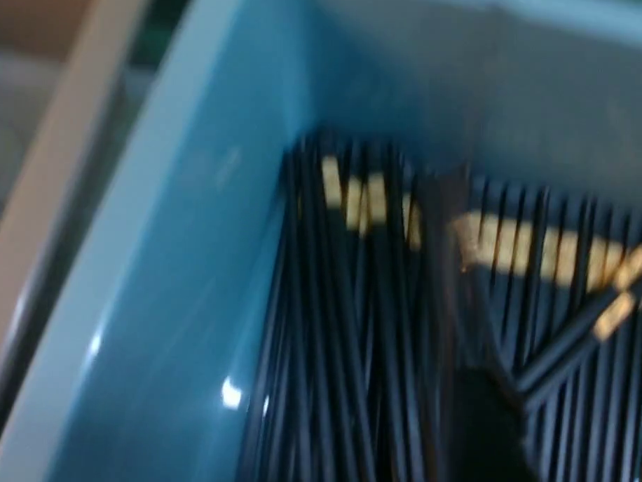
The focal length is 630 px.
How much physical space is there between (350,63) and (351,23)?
0.77 inches

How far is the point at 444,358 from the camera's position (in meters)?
0.237

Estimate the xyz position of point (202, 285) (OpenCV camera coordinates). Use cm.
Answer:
(-4.0, 1.5, 21.5)

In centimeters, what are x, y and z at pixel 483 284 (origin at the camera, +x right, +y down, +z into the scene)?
(6.4, 1.7, 24.9)

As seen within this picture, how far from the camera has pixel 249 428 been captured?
23.6 centimetres

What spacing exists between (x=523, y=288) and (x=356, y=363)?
74 mm

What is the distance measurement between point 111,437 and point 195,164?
8.2cm

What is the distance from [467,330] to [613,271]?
0.213 ft

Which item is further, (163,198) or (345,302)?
(345,302)

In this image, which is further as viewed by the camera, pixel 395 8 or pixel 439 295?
pixel 439 295

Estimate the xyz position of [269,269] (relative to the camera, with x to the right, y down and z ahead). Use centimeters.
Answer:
(-2.1, 1.2, 25.8)

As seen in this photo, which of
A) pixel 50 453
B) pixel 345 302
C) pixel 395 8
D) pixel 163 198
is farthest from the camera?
pixel 345 302

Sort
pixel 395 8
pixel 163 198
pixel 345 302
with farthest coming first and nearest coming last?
pixel 345 302
pixel 395 8
pixel 163 198

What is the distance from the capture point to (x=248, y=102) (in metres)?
0.222

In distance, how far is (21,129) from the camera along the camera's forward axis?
0.867ft

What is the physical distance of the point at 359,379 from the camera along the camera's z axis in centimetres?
23.2

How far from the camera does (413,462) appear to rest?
0.731 feet

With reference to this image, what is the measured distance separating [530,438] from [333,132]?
144 mm

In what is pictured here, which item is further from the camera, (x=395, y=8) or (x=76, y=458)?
(x=395, y=8)

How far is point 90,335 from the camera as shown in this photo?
0.538 ft

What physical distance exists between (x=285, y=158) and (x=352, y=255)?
0.167ft

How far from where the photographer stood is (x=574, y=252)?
0.256m

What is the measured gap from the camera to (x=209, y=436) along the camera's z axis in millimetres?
236
